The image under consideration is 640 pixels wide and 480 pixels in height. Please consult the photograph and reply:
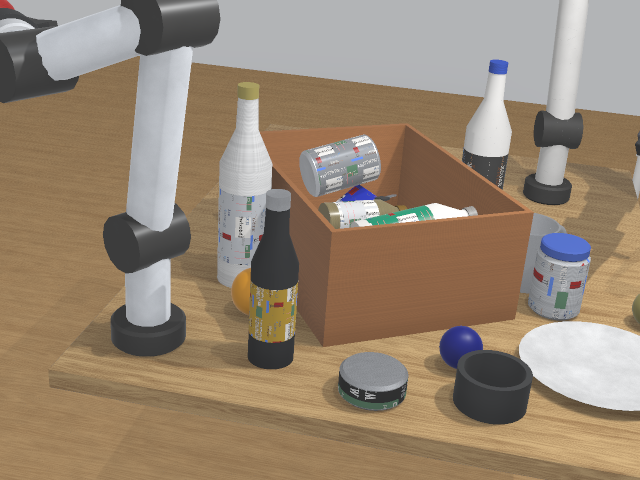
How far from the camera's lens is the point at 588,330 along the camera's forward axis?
129.4 centimetres

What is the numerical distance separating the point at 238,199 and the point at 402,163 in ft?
1.358

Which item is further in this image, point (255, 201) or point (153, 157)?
point (255, 201)

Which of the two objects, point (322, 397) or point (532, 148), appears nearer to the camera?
point (322, 397)

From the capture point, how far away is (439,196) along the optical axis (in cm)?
149.8

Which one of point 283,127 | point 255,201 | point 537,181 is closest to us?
point 255,201

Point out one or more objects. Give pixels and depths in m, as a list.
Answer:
- can [372,381]: 1.100 m
- ball [458,344]: 1.171 m

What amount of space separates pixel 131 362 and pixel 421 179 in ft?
2.037

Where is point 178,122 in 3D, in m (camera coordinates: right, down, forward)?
(-0.164, -0.136, 1.061)

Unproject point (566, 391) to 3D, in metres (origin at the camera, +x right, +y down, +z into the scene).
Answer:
(0.309, 0.190, 1.147)

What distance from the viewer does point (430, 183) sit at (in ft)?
4.997

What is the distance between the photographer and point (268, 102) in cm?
539.4

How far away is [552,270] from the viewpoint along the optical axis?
51.44 inches

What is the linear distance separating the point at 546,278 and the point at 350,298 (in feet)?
0.999

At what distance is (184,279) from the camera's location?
1.380m

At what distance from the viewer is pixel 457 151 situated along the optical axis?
2.005 m

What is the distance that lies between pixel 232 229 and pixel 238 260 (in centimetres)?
4.9

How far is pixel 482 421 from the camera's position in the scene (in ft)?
3.601
